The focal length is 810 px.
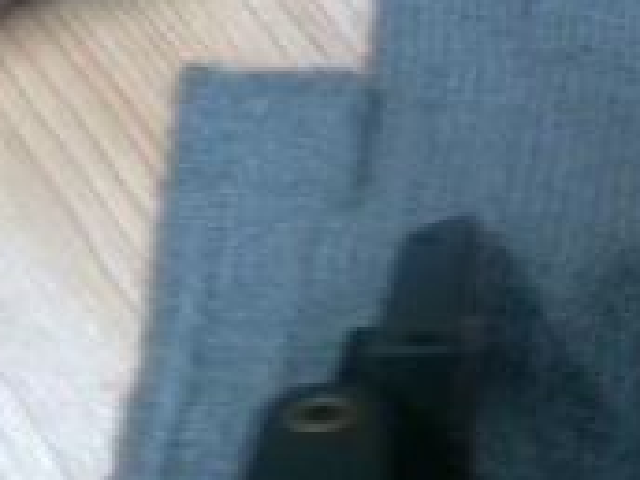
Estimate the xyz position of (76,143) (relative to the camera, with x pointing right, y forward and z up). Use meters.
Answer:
(-0.036, 0.136, 0.015)

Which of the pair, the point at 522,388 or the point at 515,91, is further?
the point at 515,91

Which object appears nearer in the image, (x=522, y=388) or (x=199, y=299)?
(x=522, y=388)

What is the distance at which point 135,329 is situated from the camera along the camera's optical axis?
0.124m

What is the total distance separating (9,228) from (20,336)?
0.017 metres

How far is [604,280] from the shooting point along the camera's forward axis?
9.2 centimetres

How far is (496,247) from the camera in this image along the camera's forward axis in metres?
0.096

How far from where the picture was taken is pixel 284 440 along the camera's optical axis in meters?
0.066

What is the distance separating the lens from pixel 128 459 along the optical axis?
117 millimetres

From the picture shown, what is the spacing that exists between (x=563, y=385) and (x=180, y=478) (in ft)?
0.165

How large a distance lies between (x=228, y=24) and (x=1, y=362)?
62mm

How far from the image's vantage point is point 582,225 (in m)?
0.094

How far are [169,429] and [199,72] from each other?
54 millimetres

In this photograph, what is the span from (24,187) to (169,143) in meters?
0.023

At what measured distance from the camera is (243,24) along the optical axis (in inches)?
5.44

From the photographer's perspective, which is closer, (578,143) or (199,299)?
(578,143)

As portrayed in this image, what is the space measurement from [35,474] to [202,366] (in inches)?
1.05

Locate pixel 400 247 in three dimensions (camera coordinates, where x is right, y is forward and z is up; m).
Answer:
(0.010, 0.099, -0.001)

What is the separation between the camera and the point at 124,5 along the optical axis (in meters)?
0.143

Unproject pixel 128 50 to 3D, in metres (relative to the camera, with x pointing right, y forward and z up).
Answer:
(-0.030, 0.140, 0.031)

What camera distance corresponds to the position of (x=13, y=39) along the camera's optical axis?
0.144 metres
